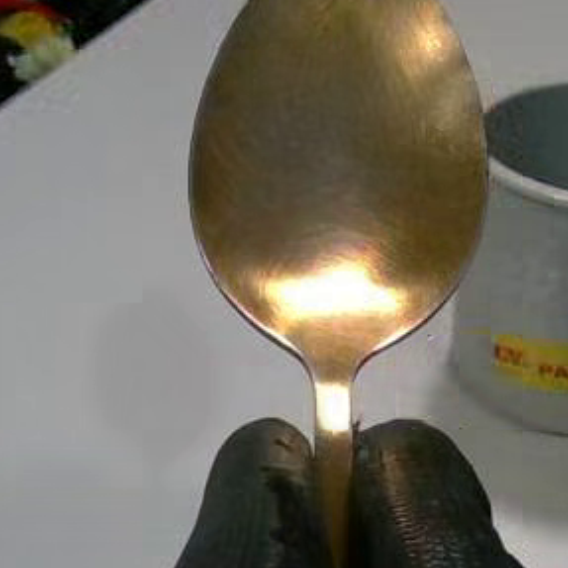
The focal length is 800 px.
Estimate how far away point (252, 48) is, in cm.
12.2
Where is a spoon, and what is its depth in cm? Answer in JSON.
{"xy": [337, 151], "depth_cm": 11.9}
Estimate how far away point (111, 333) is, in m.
0.290
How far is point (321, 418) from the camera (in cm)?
11.0
